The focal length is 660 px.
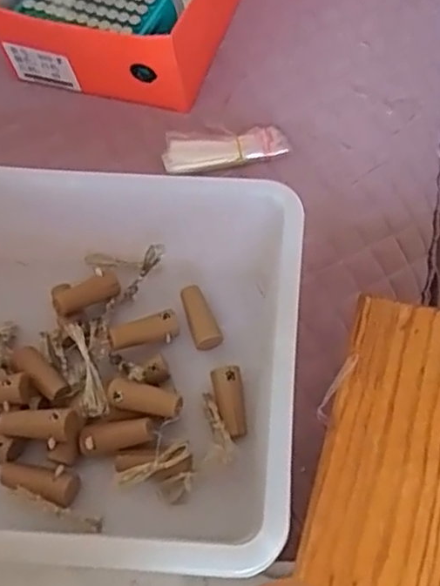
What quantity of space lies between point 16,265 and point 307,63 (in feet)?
1.114

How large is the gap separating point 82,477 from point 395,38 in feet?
1.711

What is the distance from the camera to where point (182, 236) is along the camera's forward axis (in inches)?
20.14

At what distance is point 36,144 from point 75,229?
0.170 meters

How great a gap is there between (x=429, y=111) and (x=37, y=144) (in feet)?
1.273

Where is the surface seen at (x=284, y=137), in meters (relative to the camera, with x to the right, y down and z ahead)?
(0.060, -0.145, 0.596)

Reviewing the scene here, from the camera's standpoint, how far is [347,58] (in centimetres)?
64.4

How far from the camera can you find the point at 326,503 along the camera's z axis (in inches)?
14.88

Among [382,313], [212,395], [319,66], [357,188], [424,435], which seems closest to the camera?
[424,435]

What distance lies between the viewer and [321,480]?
383mm

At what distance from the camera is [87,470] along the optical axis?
0.482 meters

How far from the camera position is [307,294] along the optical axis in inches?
20.63

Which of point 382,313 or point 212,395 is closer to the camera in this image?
point 382,313

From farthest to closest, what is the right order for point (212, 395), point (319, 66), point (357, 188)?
point (319, 66) → point (357, 188) → point (212, 395)

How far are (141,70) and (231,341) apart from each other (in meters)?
0.271

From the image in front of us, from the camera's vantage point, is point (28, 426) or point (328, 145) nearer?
point (28, 426)

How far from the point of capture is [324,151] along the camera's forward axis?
594 millimetres

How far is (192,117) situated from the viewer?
2.046ft

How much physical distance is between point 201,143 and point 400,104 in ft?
0.681

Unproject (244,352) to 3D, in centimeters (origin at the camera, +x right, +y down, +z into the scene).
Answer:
(2.0, 4.4, 50.6)

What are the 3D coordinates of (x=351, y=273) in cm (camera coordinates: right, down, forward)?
(11.3, -1.7, 55.2)

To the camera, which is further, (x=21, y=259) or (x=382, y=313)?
(x=21, y=259)

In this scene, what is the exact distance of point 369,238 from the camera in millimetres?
565
